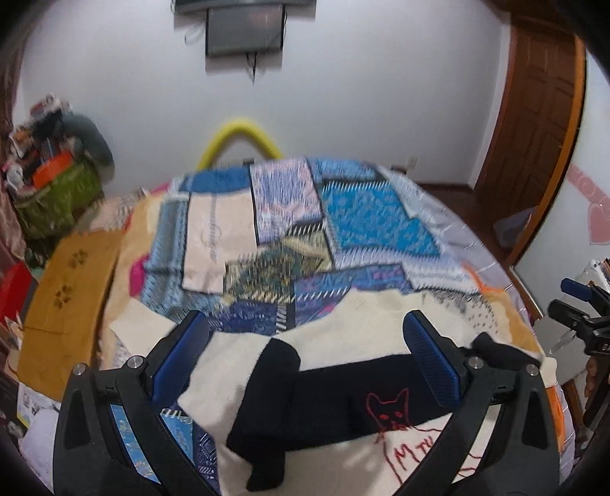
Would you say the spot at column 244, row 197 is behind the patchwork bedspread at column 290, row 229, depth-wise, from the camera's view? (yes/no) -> yes
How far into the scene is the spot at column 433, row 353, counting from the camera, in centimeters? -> Approximately 8cm.
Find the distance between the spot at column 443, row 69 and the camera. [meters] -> Close to 1.11m.
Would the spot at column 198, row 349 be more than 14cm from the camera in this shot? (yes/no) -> no
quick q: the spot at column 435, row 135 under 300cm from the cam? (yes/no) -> yes
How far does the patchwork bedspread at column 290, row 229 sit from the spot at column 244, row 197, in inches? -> I'd say 7in.
